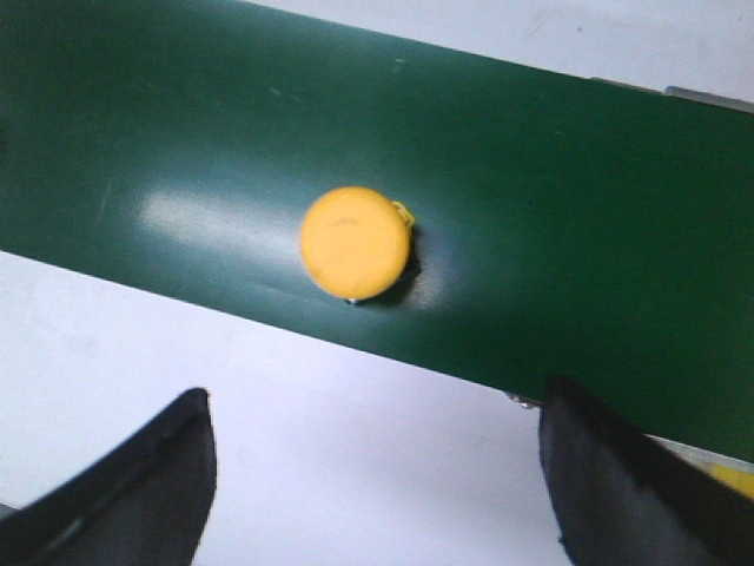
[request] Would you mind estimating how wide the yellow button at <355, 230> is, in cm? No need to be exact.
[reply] 4 cm
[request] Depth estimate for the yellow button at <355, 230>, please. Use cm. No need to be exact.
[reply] 20 cm
